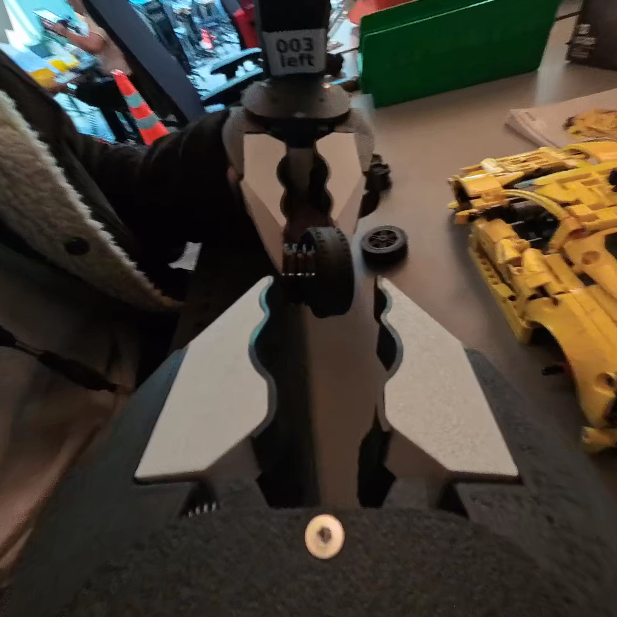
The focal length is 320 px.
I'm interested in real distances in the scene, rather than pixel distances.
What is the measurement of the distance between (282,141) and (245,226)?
0.481 feet

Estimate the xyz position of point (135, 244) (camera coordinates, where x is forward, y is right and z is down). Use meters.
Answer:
(0.309, -0.156, -0.058)

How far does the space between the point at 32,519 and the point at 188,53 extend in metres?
5.177

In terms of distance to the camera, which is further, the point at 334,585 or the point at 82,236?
the point at 82,236

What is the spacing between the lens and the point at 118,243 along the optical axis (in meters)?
0.289

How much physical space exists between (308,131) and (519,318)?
18.1cm

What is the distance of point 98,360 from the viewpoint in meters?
0.304

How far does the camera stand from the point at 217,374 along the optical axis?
8.6 centimetres

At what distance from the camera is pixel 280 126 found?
211 millimetres

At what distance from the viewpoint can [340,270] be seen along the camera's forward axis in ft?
0.442

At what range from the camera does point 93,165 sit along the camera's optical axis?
321 millimetres

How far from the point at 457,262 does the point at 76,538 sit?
0.911ft

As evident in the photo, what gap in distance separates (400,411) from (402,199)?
325mm

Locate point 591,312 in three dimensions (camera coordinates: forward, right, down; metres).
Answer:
(0.151, 0.141, 0.002)

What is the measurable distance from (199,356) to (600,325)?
178 millimetres

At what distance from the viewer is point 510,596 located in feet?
0.135

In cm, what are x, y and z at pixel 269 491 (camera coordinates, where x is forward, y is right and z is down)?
(16.5, -1.9, 9.4)

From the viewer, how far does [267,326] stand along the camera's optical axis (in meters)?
0.104

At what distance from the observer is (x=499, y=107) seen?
1.449 ft
